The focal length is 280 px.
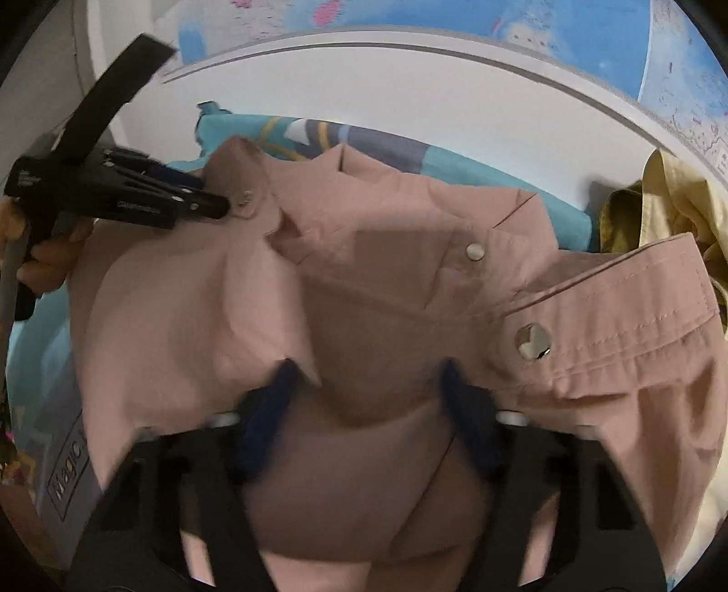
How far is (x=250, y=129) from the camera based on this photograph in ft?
1.034

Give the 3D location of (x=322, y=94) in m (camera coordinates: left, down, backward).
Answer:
(0.045, -0.198, -0.225)

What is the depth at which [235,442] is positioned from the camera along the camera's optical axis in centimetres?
6.3

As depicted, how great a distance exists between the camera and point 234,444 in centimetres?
6.2

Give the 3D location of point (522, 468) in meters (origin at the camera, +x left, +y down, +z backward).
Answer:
(-0.037, 0.042, -0.050)

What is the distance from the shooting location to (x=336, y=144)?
25.8 cm

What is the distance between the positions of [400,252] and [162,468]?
17.3cm

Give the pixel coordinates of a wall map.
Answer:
(454, 18)

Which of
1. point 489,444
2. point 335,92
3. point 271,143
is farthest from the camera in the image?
point 271,143

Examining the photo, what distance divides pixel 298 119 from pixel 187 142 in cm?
37.5

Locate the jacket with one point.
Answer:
[364,296]

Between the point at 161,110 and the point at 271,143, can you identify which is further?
the point at 161,110

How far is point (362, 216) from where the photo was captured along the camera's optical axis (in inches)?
7.66

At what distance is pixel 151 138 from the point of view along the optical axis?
52.0cm

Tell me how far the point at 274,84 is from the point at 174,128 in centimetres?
39.8

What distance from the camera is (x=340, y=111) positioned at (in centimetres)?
23.1

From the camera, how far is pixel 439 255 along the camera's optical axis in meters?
0.184

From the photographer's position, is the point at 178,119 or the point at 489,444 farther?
the point at 178,119

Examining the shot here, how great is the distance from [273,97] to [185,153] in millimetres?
369
